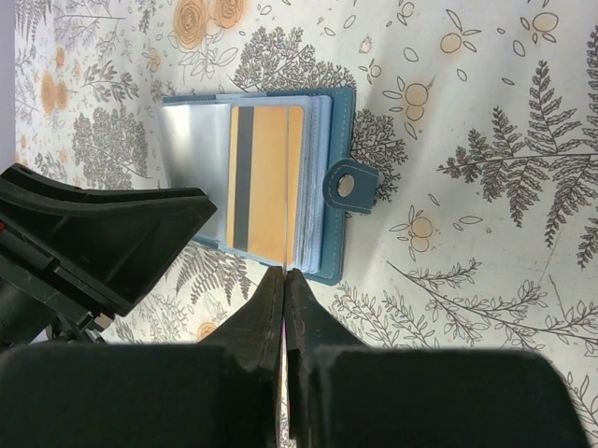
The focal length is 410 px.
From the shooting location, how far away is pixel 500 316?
0.559 feet

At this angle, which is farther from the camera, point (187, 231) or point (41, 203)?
point (187, 231)

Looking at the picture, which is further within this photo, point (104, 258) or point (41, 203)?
point (104, 258)

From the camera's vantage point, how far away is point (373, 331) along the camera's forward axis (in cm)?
21.1

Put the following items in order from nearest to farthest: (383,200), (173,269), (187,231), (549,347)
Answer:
(549,347) → (383,200) → (187,231) → (173,269)

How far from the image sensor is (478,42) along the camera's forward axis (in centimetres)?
16.3

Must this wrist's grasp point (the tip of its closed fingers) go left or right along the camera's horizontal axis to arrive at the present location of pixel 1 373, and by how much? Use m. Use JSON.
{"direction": "left", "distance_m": 0.019}

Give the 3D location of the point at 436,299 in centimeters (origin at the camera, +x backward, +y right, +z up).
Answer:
(-18.7, 6.3, -3.5)

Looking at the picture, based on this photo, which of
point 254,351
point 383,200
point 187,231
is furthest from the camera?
point 187,231

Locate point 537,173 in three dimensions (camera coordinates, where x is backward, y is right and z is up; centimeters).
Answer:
(-15.6, 9.1, 1.9)

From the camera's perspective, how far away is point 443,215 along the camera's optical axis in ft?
0.593

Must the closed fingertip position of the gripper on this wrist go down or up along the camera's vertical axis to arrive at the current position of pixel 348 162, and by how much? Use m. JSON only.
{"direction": "up", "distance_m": 0.049}

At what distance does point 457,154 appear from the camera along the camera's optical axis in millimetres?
174

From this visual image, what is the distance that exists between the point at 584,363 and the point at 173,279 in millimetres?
275

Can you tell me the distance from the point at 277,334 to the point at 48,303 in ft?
0.596

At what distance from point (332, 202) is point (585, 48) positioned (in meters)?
0.111

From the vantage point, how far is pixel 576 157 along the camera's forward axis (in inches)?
5.80

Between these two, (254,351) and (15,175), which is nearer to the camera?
(254,351)

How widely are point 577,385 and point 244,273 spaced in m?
0.187

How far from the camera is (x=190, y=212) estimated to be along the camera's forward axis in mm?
249

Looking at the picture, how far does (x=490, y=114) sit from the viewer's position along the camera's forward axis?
164 millimetres

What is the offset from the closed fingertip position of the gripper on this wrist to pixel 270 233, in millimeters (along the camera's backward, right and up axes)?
(-81, -11, 14)

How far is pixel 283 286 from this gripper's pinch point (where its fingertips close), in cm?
2.6

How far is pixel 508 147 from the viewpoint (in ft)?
0.528

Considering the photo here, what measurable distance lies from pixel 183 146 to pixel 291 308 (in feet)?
0.684

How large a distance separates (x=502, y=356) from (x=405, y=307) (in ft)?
0.559

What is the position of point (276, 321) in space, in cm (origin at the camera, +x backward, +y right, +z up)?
(-9.3, -0.5, -2.3)
